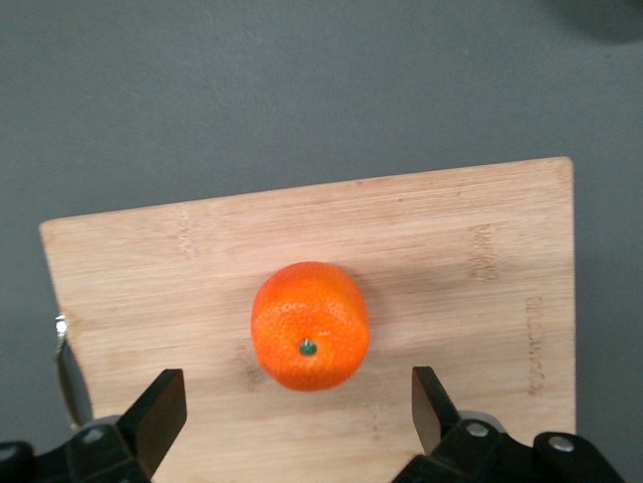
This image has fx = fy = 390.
Prompt: I'm curious how wide the fruit is. (Unit: cm)
Response: My estimate is 6.0 cm.

Prompt: How long would a straight line from the fruit located at x=308, y=321 to the board located at x=458, y=256 be in cm?
Response: It's about 10.7 cm.

Prompt: Along the viewing direction, how far away is the board in cm?
Response: It's 24.0 cm away.

Prompt: Estimate how far from the lens the fruit is. (Unit: cm)
Response: Roughly 19.4 cm from the viewpoint.

